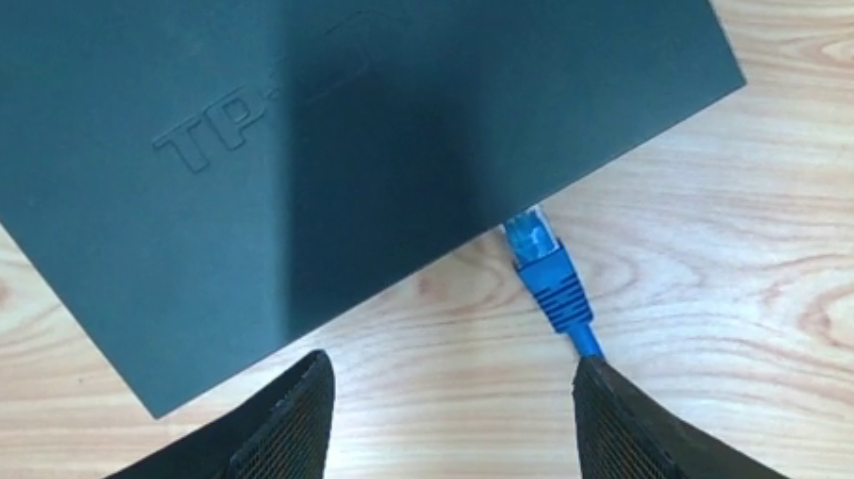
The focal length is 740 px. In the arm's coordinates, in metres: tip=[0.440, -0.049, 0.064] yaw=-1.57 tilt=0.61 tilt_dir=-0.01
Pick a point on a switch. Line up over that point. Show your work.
Switch: at (313, 102)
Spot straight below the gripper: (451, 306)
Error right in the image ≈ -0.030 m
Error up in the image ≈ 0.054 m
Image right, in the arm's axes = (cos(yaw), sin(yaw)) = (cos(-1.57), sin(-1.57)) = (0.001, -1.000)
Image up, in the arm's axes = (-sin(yaw), cos(yaw)) = (1.000, 0.001)
Move = error right · image right + error up · image up = -0.030 · (0.001, -1.000) + 0.054 · (1.000, 0.001) = (0.054, 0.030) m
Target = tip + move = (0.440, -0.049) + (0.054, 0.030) = (0.494, -0.019) m
Distance to move = √(0.054² + 0.030²) = 0.062 m
Lined up already (within 0.02 m)? 0.062 ≥ 0.02, so no
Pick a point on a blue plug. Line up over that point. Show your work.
Blue plug: at (549, 278)
Spot straight below the gripper: (451, 306)
Error right in the image ≈ 0.024 m
Error up in the image ≈ 0.012 m
Image right, in the arm's axes = (cos(yaw), sin(yaw)) = (cos(-1.57), sin(-1.57)) = (0.001, -1.000)
Image up, in the arm's axes = (-sin(yaw), cos(yaw)) = (1.000, 0.001)
Move = error right · image right + error up · image up = 0.024 · (0.001, -1.000) + 0.012 · (1.000, 0.001) = (0.012, -0.024) m
Target = tip + move = (0.440, -0.049) + (0.012, -0.024) = (0.452, -0.073) m
Distance to move = √(0.012² + (-0.024)²) = 0.027 m
Lined up already (within 0.02 m)? 0.027 ≥ 0.02, so no
